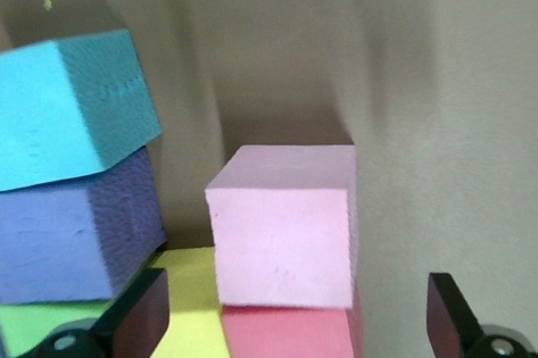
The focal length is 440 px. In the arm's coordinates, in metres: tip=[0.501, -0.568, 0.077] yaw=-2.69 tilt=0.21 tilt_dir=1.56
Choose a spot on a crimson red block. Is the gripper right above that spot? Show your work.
Crimson red block: pixel (296, 351)
Spot straight below the gripper: (308, 258)
Offset right in the image ≈ -0.007 m
Offset up in the image ≈ -0.053 m
Image right, in the arm's axes = (cos(yaw), sin(yaw)) = (cos(-2.69), sin(-2.69)) = (-0.900, -0.436)
Image up, in the arm's axes = (-sin(yaw), cos(yaw)) = (0.436, -0.900)
Move = offset right × image right + offset up × image up = -0.007 × (-0.900, -0.436) + (-0.053) × (0.436, -0.900) = (-0.017, 0.051) m
Target = tip + move = (0.501, -0.568) + (-0.017, 0.051) = (0.484, -0.517) m
Distance to move = √((-0.017)² + 0.051²) = 0.054 m
Lined up (within 0.02 m)? 0.054 ≥ 0.02, so no
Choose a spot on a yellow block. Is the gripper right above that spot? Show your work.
Yellow block: pixel (195, 334)
Spot straight below the gripper: (308, 258)
Offset right in the image ≈ -0.056 m
Offset up in the image ≈ -0.047 m
Image right, in the arm's axes = (cos(yaw), sin(yaw)) = (cos(-2.69), sin(-2.69)) = (-0.900, -0.436)
Image up, in the arm's axes = (-sin(yaw), cos(yaw)) = (0.436, -0.900)
Move = offset right × image right + offset up × image up = -0.056 × (-0.900, -0.436) + (-0.047) × (0.436, -0.900) = (0.030, 0.067) m
Target = tip + move = (0.501, -0.568) + (0.030, 0.067) = (0.531, -0.501) m
Distance to move = √(0.030² + 0.067²) = 0.073 m
Lined up (within 0.02 m)? 0.073 ≥ 0.02, so no
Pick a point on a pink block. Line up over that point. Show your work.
Pink block: pixel (286, 225)
Spot straight below the gripper: (308, 258)
Offset right in the image ≈ -0.008 m
Offset up in the image ≈ 0.015 m
Image right, in the arm's axes = (cos(yaw), sin(yaw)) = (cos(-2.69), sin(-2.69)) = (-0.900, -0.436)
Image up, in the arm's axes = (-sin(yaw), cos(yaw)) = (0.436, -0.900)
Move = offset right × image right + offset up × image up = -0.008 × (-0.900, -0.436) + 0.015 × (0.436, -0.900) = (0.014, -0.010) m
Target = tip + move = (0.501, -0.568) + (0.014, -0.010) = (0.515, -0.578) m
Distance to move = √(0.014² + (-0.010)²) = 0.017 m
Lined up already (within 0.02 m)? 0.017 < 0.02, so yes
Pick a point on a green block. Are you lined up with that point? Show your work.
Green block: pixel (44, 324)
Spot straight below the gripper: (308, 258)
Offset right in the image ≈ -0.135 m
Offset up in the image ≈ -0.047 m
Image right, in the arm's axes = (cos(yaw), sin(yaw)) = (cos(-2.69), sin(-2.69)) = (-0.900, -0.436)
Image up, in the arm's axes = (-sin(yaw), cos(yaw)) = (0.436, -0.900)
Move = offset right × image right + offset up × image up = -0.135 × (-0.900, -0.436) + (-0.047) × (0.436, -0.900) = (0.101, 0.101) m
Target = tip + move = (0.501, -0.568) + (0.101, 0.101) = (0.602, -0.467) m
Distance to move = √(0.101² + 0.101²) = 0.143 m
Lined up (within 0.02 m)? 0.143 ≥ 0.02, so no
